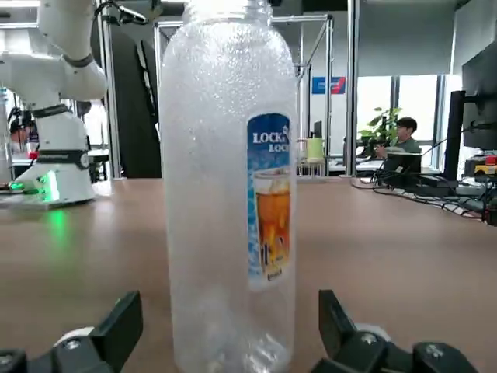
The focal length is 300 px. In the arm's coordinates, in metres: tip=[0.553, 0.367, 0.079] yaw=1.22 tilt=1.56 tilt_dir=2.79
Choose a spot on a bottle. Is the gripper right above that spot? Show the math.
Bottle: at (230, 187)
Spot straight below the gripper: below the image
Offset right in the image ≈ -0.002 m
Offset up in the image ≈ 0.021 m
Image right, in the arm's axes = (cos(yaw), sin(yaw)) = (cos(1.22), sin(1.22)) = (0.344, 0.939)
Image up, in the arm's axes = (-sin(yaw), cos(yaw)) = (-0.939, 0.344)
Move = offset right · image right + offset up · image up = -0.002 · (0.344, 0.939) + 0.021 · (-0.939, 0.344) = (-0.020, 0.005) m
New position = tip + move = (0.553, 0.367) + (-0.020, 0.005) = (0.533, 0.372) m
Distance to move = √((-0.020)² + 0.005²) = 0.021 m
Lined up (within 0.02 m)? 0.021 ≥ 0.02, so no
